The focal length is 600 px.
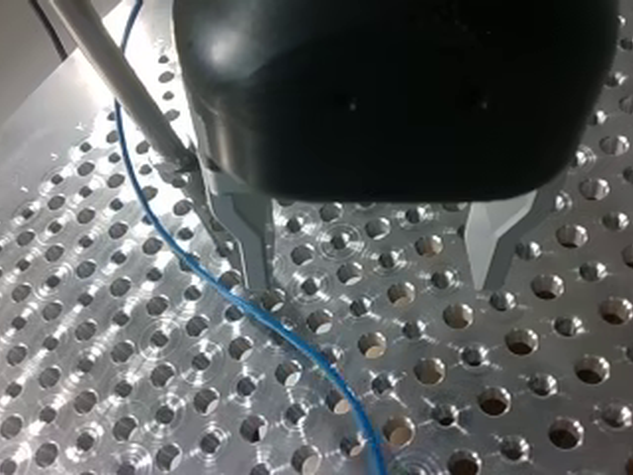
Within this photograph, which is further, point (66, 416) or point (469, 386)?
point (66, 416)

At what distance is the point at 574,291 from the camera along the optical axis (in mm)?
180

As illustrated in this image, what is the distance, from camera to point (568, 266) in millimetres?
185

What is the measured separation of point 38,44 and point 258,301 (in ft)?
0.855

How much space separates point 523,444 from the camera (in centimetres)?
16.1

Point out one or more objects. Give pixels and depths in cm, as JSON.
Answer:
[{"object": "post", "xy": [113, 84], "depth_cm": 21.8}]

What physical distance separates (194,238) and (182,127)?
2.47 inches

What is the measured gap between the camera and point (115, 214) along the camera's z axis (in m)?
0.253

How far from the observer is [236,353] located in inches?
7.96

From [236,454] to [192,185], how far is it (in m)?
0.114

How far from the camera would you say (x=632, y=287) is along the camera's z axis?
6.92 inches

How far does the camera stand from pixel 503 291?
0.610ft

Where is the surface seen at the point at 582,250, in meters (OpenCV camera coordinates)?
(0.083, 0.004, 0.186)

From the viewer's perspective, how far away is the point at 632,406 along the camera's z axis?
0.519 ft

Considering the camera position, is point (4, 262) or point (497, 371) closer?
point (497, 371)

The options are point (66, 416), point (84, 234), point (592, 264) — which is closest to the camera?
point (592, 264)

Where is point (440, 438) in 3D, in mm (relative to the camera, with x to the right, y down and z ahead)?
(35, 57, 167)

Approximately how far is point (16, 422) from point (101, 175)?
109 mm
